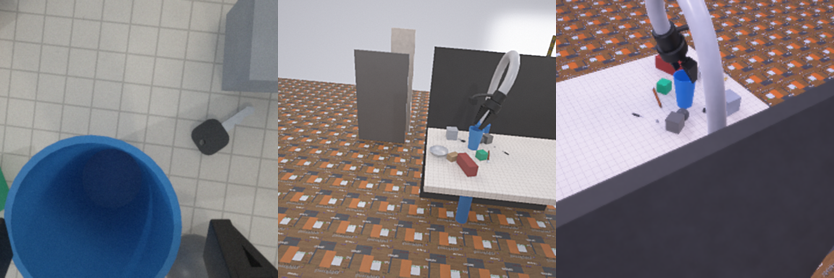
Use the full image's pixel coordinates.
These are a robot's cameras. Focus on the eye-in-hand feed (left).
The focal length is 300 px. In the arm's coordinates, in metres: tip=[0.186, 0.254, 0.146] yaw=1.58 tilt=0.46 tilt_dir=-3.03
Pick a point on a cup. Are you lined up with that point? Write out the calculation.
Cup: pixel (93, 212)
Spot straight below the gripper: (121, 181)
Error right in the picture ~ -0.018 m
Error up in the picture ~ -0.019 m
Picture right, in the arm's axes = (cos(yaw), sin(yaw)) = (cos(1.58), sin(1.58)) = (-0.009, 1.000)
Picture up, in the arm's axes = (-sin(yaw), cos(yaw)) = (-1.000, -0.009)
Move = error right * picture right + error up * picture up = -0.018 * (-0.009, 1.000) + (-0.019) * (-1.000, -0.009) = (0.019, -0.018) m
New position = tip + move = (0.186, 0.254) + (0.019, -0.018) = (0.205, 0.236) m
Distance to move = sqrt(0.019**2 + (-0.018)**2) = 0.026 m
Lined up (within 0.02 m)? 0.026 >= 0.02, so no
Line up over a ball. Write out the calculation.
Ball: pixel (189, 258)
Spot straight below the gripper: (121, 181)
Error right in the picture ~ 0.044 m
Error up in the picture ~ -0.041 m
Picture right, in the arm's axes = (cos(yaw), sin(yaw)) = (cos(1.58), sin(1.58)) = (-0.009, 1.000)
Picture up, in the arm's axes = (-sin(yaw), cos(yaw)) = (-1.000, -0.009)
Move = error right * picture right + error up * picture up = 0.044 * (-0.009, 1.000) + (-0.041) * (-1.000, -0.009) = (0.041, 0.044) m
New position = tip + move = (0.186, 0.254) + (0.041, 0.044) = (0.227, 0.298) m
Distance to move = sqrt(0.041**2 + 0.044**2) = 0.060 m
Already lined up (within 0.02 m)? 0.060 >= 0.02, so no
